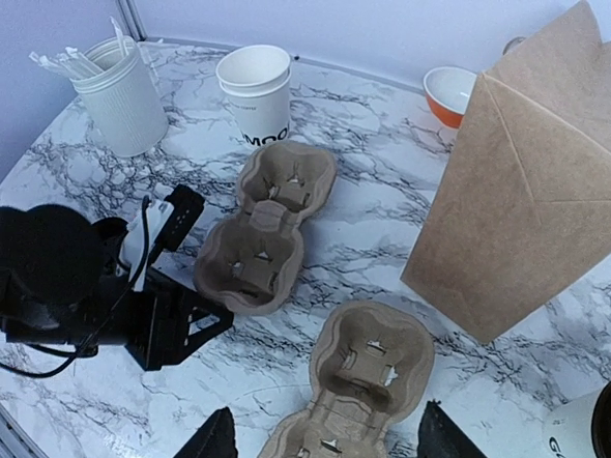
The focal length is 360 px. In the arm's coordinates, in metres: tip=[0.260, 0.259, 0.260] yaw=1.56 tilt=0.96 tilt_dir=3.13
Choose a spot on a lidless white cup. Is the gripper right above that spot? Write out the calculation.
Lidless white cup: pixel (254, 73)
Spot straight below the gripper: (326, 427)
Error right in the image ≈ -0.082 m
Error up in the image ≈ 0.380 m
Image right, in the arm's axes = (cos(yaw), sin(yaw)) = (cos(1.56), sin(1.56)) = (0.011, 1.000)
Image up, in the arm's axes = (-sin(yaw), cos(yaw)) = (-1.000, 0.011)
Move = error right · image right + error up · image up = -0.082 · (0.011, 1.000) + 0.380 · (-1.000, 0.011) = (-0.381, -0.078) m
Target = tip + move = (0.260, 0.259) + (-0.381, -0.078) = (-0.121, 0.181) m
Distance to move = √((-0.381)² + (-0.078)²) = 0.389 m
Lined up (within 0.02 m)? 0.389 ≥ 0.02, so no
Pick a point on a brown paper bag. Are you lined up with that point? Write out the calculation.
Brown paper bag: pixel (553, 176)
Spot straight below the gripper: (326, 427)
Error right in the image ≈ 0.126 m
Error up in the image ≈ 0.112 m
Image right, in the arm's axes = (cos(yaw), sin(yaw)) = (cos(1.56), sin(1.56)) = (0.011, 1.000)
Image up, in the arm's axes = (-sin(yaw), cos(yaw)) = (-1.000, 0.011)
Move = error right · image right + error up · image up = 0.126 · (0.011, 1.000) + 0.112 · (-1.000, 0.011) = (-0.111, 0.127) m
Target = tip + move = (0.260, 0.259) + (-0.111, 0.127) = (0.149, 0.386) m
Distance to move = √((-0.111)² + 0.127²) = 0.169 m
Lined up (within 0.02 m)? 0.169 ≥ 0.02, so no
